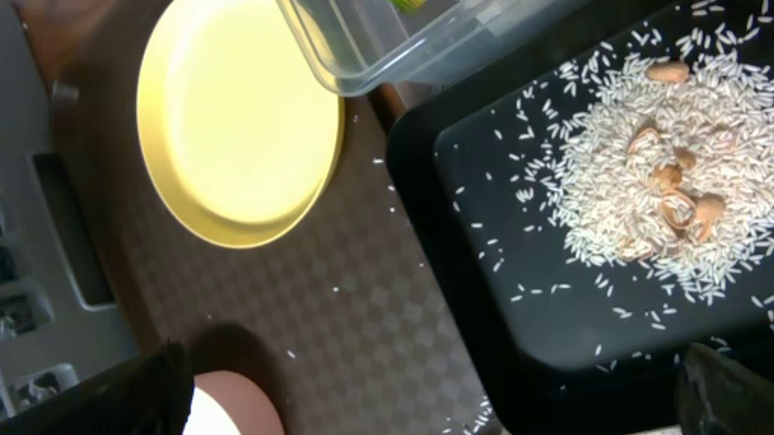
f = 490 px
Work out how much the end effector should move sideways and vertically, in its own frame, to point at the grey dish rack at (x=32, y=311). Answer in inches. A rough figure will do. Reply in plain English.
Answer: The gripper should go 12 in left and 6 in down.
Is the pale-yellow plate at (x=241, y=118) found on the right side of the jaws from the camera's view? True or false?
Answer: false
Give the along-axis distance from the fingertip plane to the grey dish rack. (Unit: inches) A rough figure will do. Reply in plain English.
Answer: Something like 9 in.
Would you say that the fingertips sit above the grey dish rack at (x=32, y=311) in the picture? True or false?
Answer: False.
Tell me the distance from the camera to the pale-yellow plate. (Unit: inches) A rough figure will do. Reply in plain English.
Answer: Maybe 14 in.
